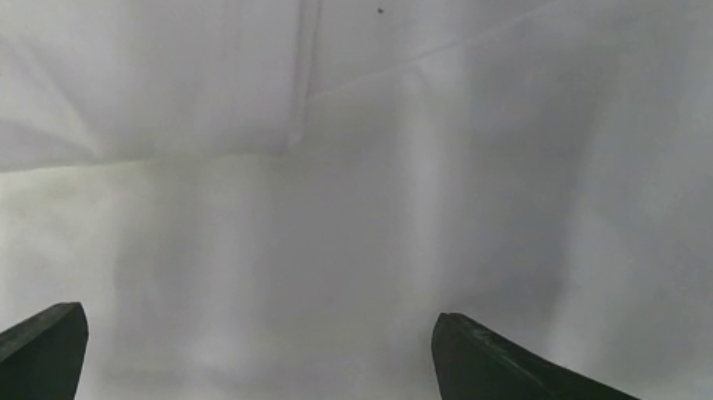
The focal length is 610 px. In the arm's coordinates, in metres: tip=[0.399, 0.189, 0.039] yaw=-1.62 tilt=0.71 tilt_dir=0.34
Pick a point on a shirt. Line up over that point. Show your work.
Shirt: pixel (234, 114)
Where the gripper would land: (279, 302)
Offset right in the picture ≈ -0.012 m
Offset up in the picture ≈ 0.050 m
Picture right, in the arm's axes = (cos(yaw), sin(yaw)) = (cos(-1.62), sin(-1.62)) = (-0.049, -0.999)
Picture up, in the arm's axes = (-sin(yaw), cos(yaw)) = (0.999, -0.049)
Move = offset right · picture right + offset up · picture up = -0.012 · (-0.049, -0.999) + 0.050 · (0.999, -0.049) = (0.051, 0.010) m
New position = tip + move = (0.399, 0.189) + (0.051, 0.010) = (0.450, 0.199) m
Distance to move = √(0.051² + 0.010²) = 0.052 m
Lined up before the move (within 0.02 m)? 0.052 ≥ 0.02, so no
